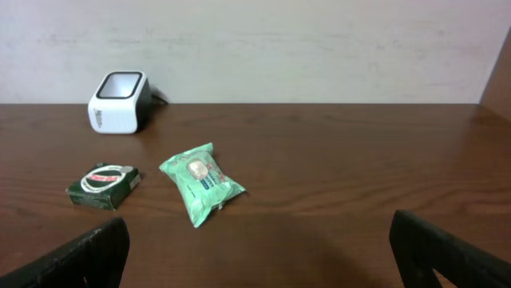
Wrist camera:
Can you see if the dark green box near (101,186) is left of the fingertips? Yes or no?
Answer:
yes
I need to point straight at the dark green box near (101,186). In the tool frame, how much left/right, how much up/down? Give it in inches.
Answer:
left: 8in; down: 4in
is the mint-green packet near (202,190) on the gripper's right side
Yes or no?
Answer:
no
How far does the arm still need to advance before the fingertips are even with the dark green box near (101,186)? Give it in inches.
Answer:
8in
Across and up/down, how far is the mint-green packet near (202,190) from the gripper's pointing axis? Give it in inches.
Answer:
left: 2in; down: 4in
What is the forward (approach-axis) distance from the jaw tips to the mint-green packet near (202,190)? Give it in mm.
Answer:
187mm
